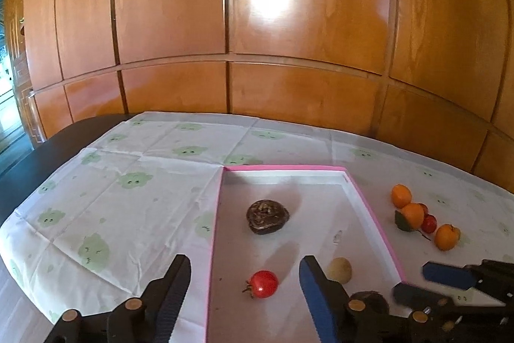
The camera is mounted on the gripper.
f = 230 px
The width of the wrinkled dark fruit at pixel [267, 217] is five centimetres.
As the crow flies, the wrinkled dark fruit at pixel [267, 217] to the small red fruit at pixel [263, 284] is eight centimetres.
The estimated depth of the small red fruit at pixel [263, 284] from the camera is nineteen centimetres.
